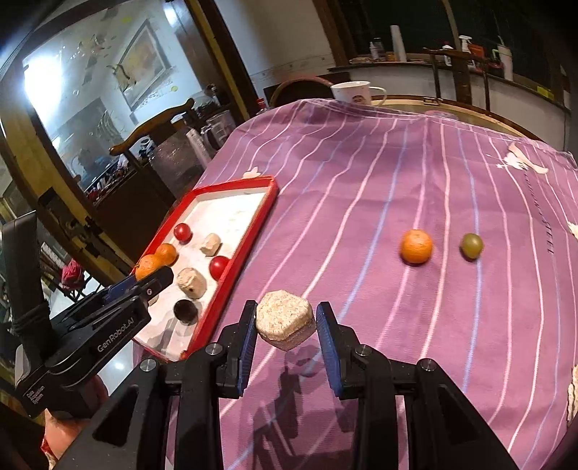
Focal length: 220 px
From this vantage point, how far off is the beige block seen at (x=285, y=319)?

10.4 centimeters

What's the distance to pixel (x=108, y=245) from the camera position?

98.7 centimeters

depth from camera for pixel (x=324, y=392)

14.9 centimeters

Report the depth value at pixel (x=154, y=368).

6.2 centimeters

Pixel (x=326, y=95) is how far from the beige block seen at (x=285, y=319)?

179.1 centimeters

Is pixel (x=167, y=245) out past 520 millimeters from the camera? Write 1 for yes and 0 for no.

0

